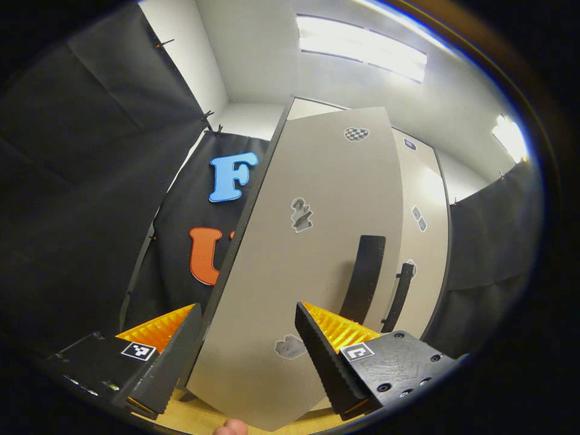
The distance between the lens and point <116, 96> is 33.9 cm.
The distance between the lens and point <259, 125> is 204.3 cm.
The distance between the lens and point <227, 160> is 105.8 cm.
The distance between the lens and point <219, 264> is 87.0 cm.
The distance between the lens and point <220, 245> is 90.5 cm.
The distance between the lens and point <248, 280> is 27.3 cm.
